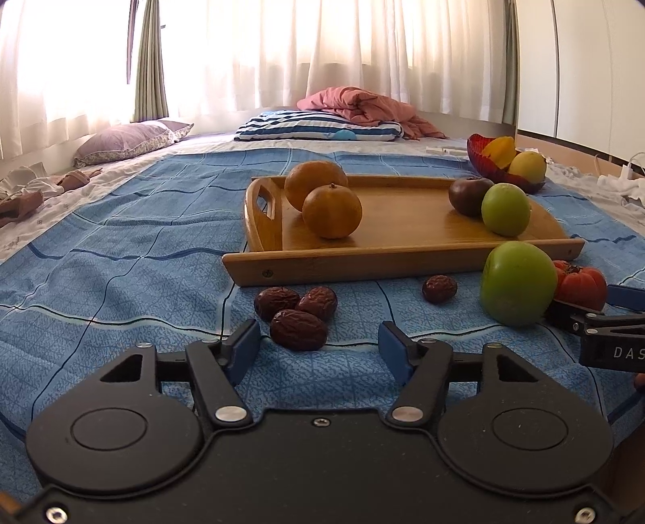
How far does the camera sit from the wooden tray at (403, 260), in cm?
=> 22.5 cm
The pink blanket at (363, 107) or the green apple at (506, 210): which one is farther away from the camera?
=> the pink blanket
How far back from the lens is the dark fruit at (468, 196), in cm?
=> 33.4 cm
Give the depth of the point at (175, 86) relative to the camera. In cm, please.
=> 146.8 cm
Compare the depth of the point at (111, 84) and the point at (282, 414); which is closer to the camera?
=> the point at (282, 414)
